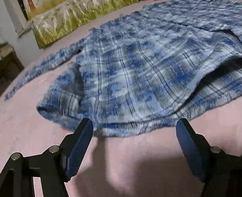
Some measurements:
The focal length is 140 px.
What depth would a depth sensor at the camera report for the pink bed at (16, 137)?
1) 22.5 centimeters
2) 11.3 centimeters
1
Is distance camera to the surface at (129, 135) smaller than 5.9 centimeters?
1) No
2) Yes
1
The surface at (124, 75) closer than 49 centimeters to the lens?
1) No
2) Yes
2
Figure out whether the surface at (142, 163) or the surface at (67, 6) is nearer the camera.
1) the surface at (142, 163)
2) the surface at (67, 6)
1
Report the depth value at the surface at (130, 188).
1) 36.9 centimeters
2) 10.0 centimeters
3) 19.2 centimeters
2
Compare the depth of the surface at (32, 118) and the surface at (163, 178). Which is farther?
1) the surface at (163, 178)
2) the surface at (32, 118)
2
